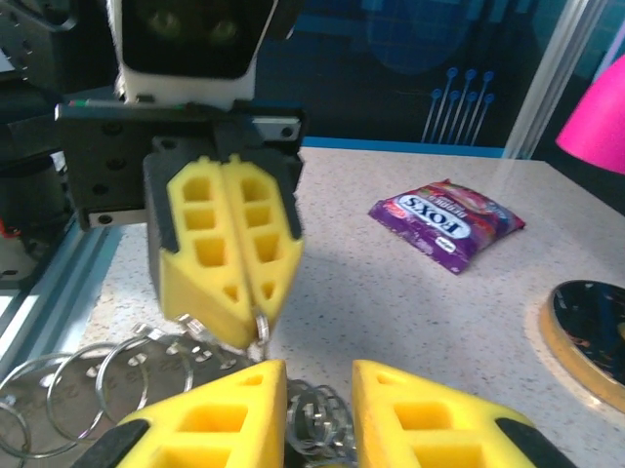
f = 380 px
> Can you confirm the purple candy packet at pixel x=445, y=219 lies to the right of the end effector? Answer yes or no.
yes
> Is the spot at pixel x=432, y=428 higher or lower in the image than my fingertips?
lower
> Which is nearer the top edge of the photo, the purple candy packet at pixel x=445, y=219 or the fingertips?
the purple candy packet at pixel x=445, y=219
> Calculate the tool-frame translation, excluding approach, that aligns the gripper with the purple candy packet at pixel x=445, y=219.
6.0 in to the right; 4.3 in down
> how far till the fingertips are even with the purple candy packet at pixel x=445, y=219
13.6 in
